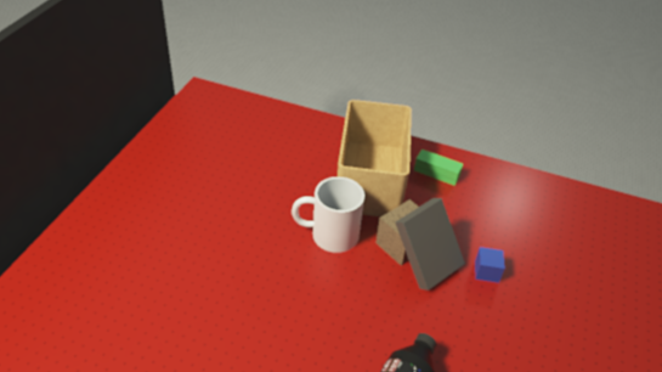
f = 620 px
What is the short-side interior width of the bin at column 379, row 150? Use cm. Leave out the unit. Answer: 11.1
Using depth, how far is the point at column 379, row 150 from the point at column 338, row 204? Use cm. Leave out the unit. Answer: 20.6
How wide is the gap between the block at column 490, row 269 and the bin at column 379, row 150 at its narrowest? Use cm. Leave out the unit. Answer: 15.0
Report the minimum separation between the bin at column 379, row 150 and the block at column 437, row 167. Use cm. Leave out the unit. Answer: 2.1
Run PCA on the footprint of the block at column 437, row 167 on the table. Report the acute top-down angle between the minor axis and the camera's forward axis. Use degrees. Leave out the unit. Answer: 27
